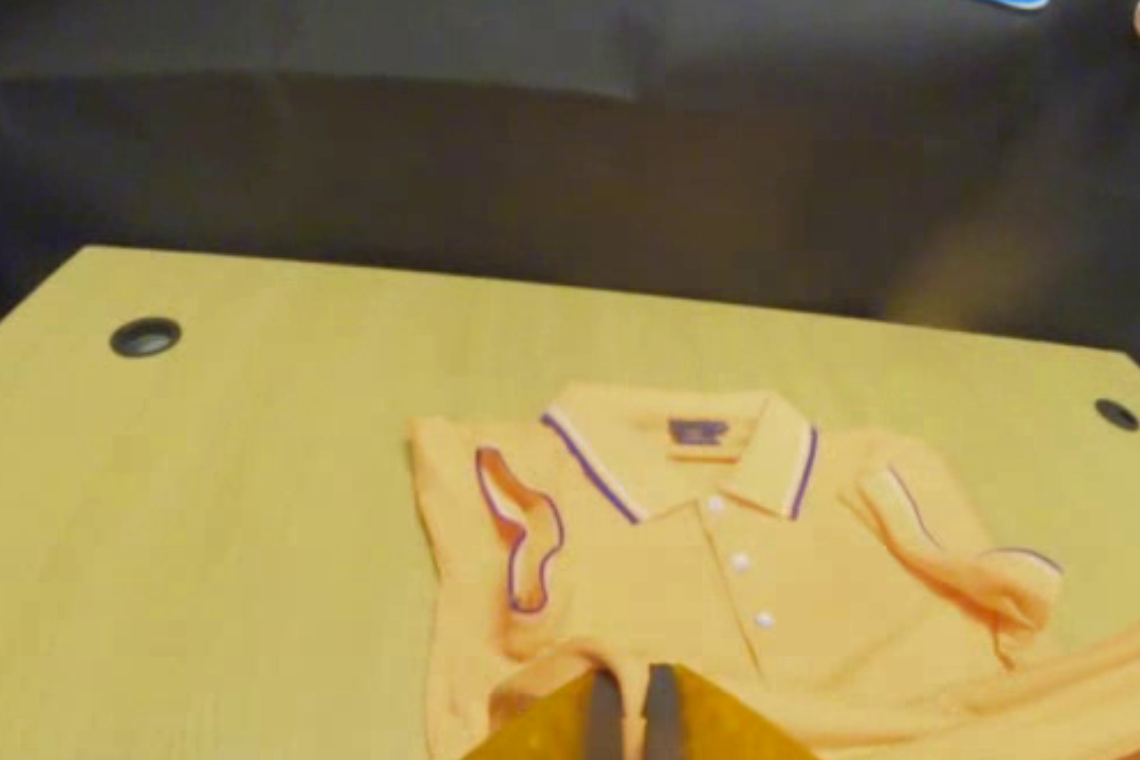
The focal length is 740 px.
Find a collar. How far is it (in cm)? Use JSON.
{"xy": [602, 415], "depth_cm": 49.4}
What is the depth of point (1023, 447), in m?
0.55
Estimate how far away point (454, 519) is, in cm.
38.8
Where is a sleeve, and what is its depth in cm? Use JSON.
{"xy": [910, 496], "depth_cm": 43.5}
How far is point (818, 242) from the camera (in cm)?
66.4
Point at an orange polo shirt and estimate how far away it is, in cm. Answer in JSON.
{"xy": [675, 530], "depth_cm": 40.9}
